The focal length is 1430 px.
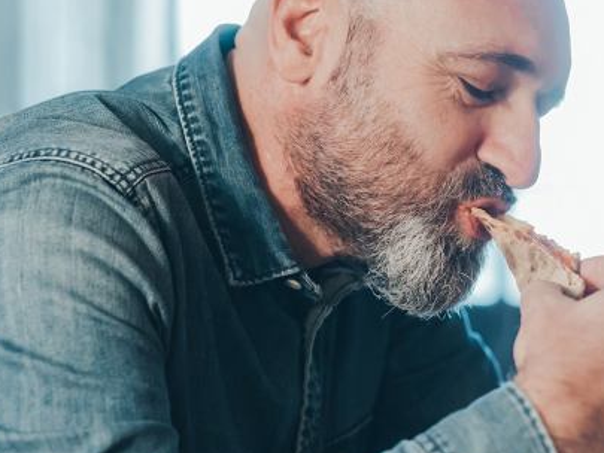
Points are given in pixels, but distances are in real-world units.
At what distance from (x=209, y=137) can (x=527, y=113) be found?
0.24m

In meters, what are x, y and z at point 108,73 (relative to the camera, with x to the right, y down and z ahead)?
(-0.70, -0.55, 5.24)

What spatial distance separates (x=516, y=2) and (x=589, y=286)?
0.23 meters

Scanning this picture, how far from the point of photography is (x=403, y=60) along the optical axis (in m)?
1.05

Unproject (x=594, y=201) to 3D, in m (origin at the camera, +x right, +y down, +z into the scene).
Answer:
(1.02, -0.09, 4.92)

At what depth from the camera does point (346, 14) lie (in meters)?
1.08

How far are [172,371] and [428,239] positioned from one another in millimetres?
249

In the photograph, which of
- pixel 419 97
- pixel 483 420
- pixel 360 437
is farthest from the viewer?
pixel 360 437

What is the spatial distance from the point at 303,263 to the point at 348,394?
0.14 meters

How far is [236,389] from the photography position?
3.65ft

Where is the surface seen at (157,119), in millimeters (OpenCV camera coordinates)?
(-110, -81, 1108)

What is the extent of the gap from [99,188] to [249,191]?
0.22 m

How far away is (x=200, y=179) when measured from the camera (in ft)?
3.59

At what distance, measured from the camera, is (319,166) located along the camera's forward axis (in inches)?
44.5

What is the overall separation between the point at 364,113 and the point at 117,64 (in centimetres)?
425

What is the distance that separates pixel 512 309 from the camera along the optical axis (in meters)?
4.80

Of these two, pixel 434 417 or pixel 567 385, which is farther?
pixel 434 417

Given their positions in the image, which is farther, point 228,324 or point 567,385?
point 228,324

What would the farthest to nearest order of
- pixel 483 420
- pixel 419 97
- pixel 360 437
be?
pixel 360 437
pixel 419 97
pixel 483 420

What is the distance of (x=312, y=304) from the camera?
1175mm

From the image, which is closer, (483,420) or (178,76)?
(483,420)

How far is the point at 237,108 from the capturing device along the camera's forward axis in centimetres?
115

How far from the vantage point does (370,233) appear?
114 centimetres
